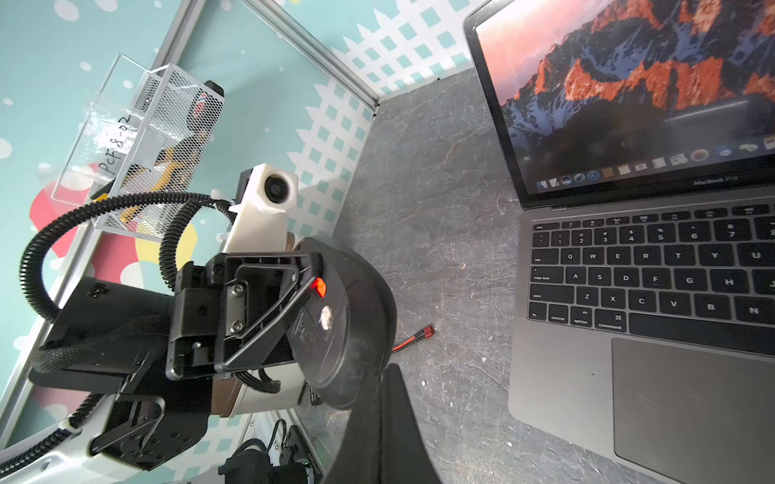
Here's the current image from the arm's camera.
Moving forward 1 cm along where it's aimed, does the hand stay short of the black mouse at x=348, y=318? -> yes
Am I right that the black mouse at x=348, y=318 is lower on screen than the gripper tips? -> No.
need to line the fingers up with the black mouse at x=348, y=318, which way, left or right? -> My answer: left.
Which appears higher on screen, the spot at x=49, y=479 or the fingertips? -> The fingertips are higher in the image.
